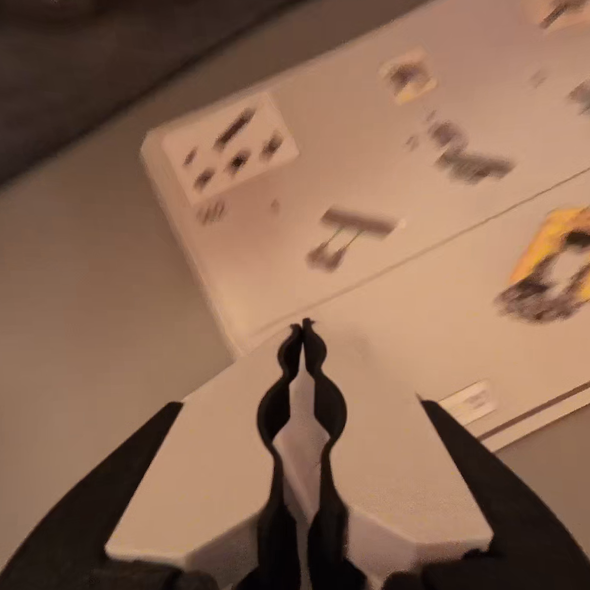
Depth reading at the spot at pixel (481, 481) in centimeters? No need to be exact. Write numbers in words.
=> seven centimetres
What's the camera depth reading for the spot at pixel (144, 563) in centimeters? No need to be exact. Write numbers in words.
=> six centimetres
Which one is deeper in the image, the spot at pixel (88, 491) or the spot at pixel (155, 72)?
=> the spot at pixel (155, 72)
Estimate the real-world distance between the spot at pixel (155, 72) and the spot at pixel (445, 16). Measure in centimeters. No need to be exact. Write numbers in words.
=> fourteen centimetres
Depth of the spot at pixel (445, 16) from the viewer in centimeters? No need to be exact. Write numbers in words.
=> twenty-one centimetres
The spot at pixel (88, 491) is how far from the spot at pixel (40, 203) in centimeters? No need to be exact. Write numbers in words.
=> seventeen centimetres
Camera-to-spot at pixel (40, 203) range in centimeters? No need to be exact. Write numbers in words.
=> twenty centimetres
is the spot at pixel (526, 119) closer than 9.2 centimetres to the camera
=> no
